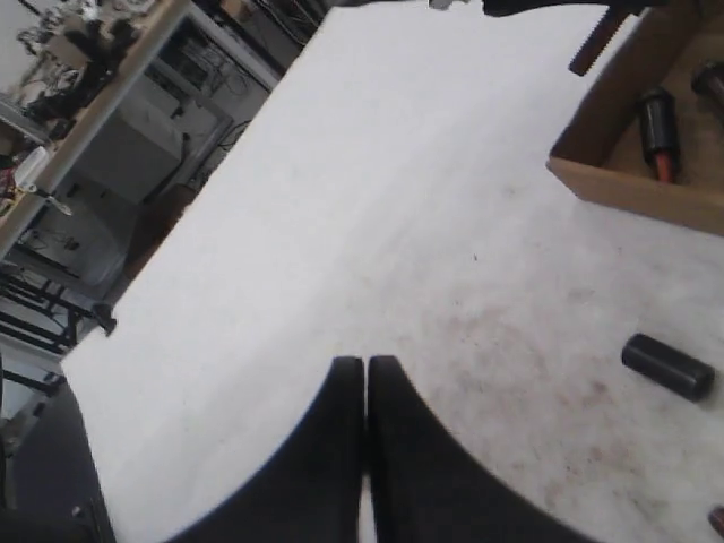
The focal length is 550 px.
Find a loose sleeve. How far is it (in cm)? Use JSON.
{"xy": [668, 365], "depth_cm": 24.0}
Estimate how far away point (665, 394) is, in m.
0.249
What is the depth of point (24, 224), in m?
1.518
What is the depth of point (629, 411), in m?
0.255
